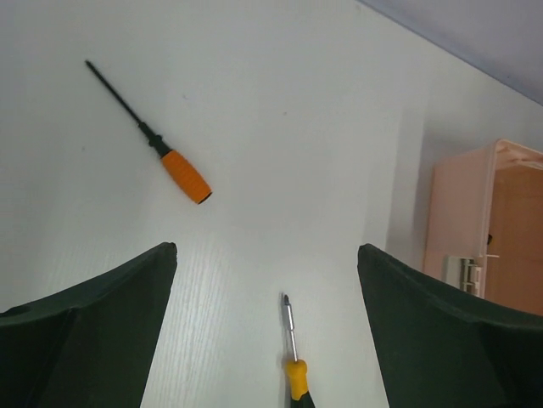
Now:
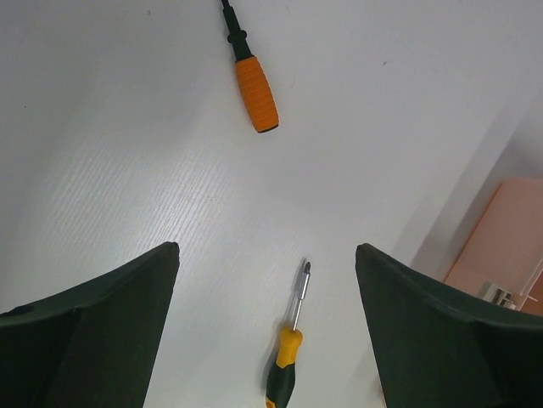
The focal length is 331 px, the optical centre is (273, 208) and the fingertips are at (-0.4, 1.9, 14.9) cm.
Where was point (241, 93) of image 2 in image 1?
[174, 179]
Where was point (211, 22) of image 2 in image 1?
[133, 137]
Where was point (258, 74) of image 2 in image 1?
[180, 161]
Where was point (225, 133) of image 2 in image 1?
[172, 213]
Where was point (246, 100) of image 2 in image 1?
[179, 183]
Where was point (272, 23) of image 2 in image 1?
[180, 120]
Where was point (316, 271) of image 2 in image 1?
[296, 301]
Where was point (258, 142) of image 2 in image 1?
[202, 210]
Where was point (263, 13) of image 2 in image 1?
[170, 116]
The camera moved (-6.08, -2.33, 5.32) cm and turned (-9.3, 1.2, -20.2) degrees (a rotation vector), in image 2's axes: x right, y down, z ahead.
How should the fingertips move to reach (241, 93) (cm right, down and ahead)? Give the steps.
In image 1: (174, 179)
Lens distortion: small
With the camera's turn undone = (174, 179) rotated by (9.3, -1.2, 20.2) degrees = (189, 89)
Disparity in x = 189 - 241 = -52 px
Pixels from centre = 189 - 273 = -84 px
Depth = (focal length * move right - pixels from centre * move ahead) / disparity = (331 * (-6.08) - (-84) * 5.32) / (-52) = (-2012.48 - (-446.88)) / (-52) = -1565.6 / (-52) = 30.1 cm
Right of the camera = (x - centre x) * depth / focal length = (241 - 273) * 30.1 / 331 = -2.9 cm
Down from the camera = (y - centre y) * depth / focal length = (93 - 208) * 30.1 / 331 = -10.5 cm
Offset = (right, down, depth) - fingertips = (-2.9, -10.5, 30.1) - (-0.4, 1.9, 14.9) = (-2.5, -12.4, 15.2) cm
Is that point where the fingertips would close? no
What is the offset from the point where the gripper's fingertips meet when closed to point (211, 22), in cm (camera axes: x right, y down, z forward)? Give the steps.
In image 1: (133, 137)
Lens distortion: small
With the camera's turn undone = (133, 137) rotated by (9.3, -1.2, 20.2) degrees = (161, 29)
Disparity in x = 161 - 211 = -50 px
Pixels from centre = 161 - 273 = -112 px
Depth = (focal length * move right - pixels from centre * move ahead) / disparity = (331 * (-6.08) - (-112) * 5.32) / (-50) = (-2012.48 - (-595.84)) / (-50) = -1416.64 / (-50) = 28.3 cm
Right of the camera ~ -5.4 cm
Down from the camera ~ -16.2 cm
Offset = (right, down, depth) - fingertips = (-5.4, -16.2, 28.3) - (-0.4, 1.9, 14.9) = (-5.0, -18.1, 13.4) cm
Is that point where the fingertips would close? no
